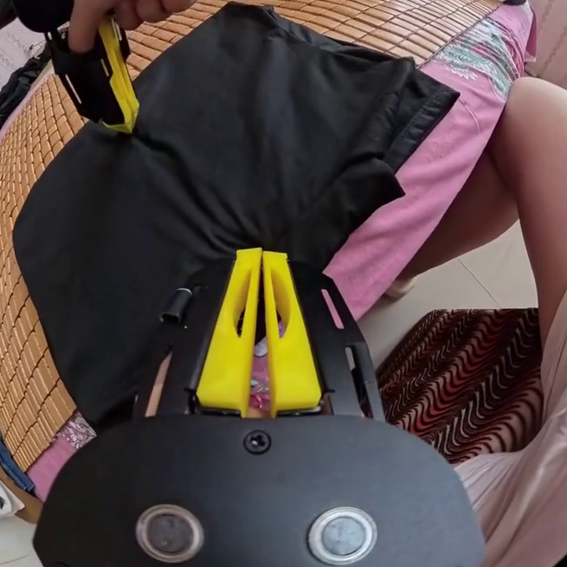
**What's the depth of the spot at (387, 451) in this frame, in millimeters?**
Roughly 51 mm.

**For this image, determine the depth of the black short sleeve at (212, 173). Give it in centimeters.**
Roughly 22.5 cm.

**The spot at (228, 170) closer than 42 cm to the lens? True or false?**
True.

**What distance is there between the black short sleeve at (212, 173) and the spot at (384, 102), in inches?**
Roughly 7.4 in.

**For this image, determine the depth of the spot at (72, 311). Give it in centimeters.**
Roughly 23.0 cm.

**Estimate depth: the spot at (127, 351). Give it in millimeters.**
Roughly 220 mm.

